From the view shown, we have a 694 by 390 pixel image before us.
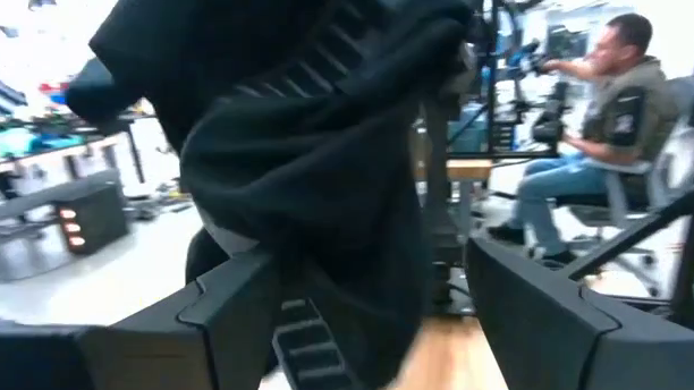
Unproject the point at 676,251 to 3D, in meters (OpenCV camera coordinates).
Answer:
(0.477, 0.081, 0.530)

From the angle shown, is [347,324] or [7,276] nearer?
[347,324]

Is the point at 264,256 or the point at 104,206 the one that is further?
the point at 104,206

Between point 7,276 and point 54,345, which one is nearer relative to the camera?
point 54,345

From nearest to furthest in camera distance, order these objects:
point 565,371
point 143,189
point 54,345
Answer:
point 54,345, point 565,371, point 143,189

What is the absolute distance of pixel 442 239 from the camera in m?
0.602

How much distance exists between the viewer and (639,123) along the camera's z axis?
1.532m

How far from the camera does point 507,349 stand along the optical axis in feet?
0.278

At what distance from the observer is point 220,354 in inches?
2.49

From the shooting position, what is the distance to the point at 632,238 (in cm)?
53.5

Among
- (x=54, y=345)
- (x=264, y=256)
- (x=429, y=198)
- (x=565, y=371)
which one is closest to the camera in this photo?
(x=54, y=345)

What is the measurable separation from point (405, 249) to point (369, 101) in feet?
0.163

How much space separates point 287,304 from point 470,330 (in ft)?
1.922

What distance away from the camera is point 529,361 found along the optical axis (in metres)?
0.077

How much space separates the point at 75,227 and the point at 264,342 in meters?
3.794

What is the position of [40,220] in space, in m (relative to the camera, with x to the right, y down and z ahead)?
(-2.770, 0.231, 3.254)

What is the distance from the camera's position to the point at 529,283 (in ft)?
0.247

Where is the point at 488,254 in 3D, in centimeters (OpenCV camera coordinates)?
(3.5, 1.5, 9.2)

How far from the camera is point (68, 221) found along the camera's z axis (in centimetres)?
308.0

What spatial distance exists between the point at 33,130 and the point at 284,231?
3632 mm

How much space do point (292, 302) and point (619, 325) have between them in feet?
0.272

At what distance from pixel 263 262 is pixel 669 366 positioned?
73mm

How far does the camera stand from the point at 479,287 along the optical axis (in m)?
0.097
